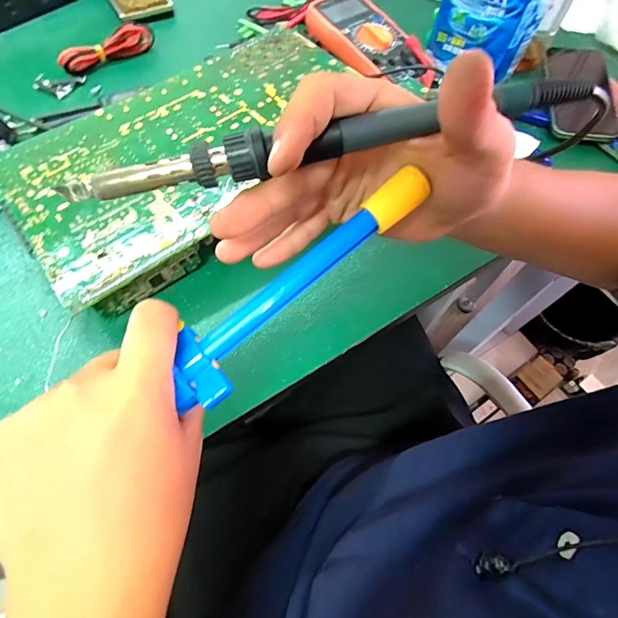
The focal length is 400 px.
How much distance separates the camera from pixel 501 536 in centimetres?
20.8

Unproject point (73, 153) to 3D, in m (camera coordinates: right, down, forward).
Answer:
(-0.214, -0.142, 0.363)

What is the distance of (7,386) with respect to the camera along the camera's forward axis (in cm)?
29.7

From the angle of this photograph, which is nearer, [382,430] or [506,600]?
[506,600]

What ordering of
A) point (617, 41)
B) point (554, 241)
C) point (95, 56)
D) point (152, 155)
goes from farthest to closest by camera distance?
point (617, 41) → point (95, 56) → point (152, 155) → point (554, 241)

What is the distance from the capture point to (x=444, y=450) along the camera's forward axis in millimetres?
333

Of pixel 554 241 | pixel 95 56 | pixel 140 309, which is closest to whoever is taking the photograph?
pixel 140 309

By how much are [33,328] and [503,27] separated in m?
0.534

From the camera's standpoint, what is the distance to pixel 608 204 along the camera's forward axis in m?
0.276

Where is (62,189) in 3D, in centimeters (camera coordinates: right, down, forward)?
(-21.3, -10.4, 34.5)

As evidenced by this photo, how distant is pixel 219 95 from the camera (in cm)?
40.0

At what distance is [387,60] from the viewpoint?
46.3 cm

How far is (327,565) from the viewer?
0.329 metres

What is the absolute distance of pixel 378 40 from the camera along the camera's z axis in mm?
475

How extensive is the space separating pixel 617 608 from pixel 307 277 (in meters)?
0.176

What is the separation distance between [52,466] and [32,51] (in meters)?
0.569

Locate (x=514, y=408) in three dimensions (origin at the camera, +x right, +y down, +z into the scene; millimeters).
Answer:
(249, 120, 483)

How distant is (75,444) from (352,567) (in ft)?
0.764

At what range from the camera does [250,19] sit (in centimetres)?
53.7

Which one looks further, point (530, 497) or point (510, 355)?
point (510, 355)

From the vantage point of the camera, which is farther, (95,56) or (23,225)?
(95,56)

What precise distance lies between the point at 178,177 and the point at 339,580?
298 mm

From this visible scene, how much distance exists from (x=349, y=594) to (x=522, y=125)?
1.695ft
